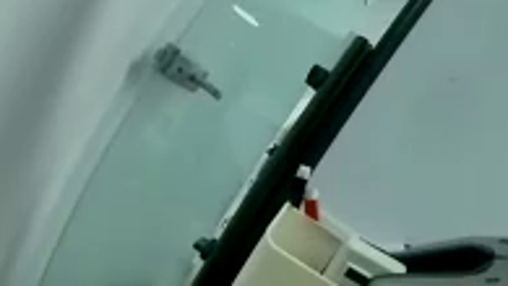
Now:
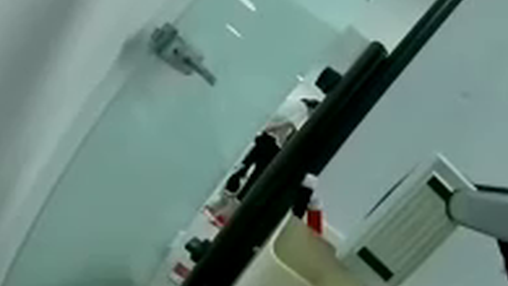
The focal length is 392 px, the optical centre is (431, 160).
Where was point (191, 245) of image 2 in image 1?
[200, 245]
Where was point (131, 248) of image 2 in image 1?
[154, 266]
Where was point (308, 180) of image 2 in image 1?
[302, 171]
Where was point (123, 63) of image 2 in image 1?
[130, 85]
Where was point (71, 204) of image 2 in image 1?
[91, 225]
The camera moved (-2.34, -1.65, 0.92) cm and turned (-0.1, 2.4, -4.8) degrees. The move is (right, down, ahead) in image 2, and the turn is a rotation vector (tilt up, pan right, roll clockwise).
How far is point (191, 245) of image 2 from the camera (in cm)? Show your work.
Match in image 1: (200, 245)
Lens distortion: too large to triangulate
Depth ~ 32.4 cm
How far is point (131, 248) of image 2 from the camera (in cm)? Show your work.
Match in image 1: (154, 266)
Lens distortion: too large to triangulate
Depth ~ 122.6 cm
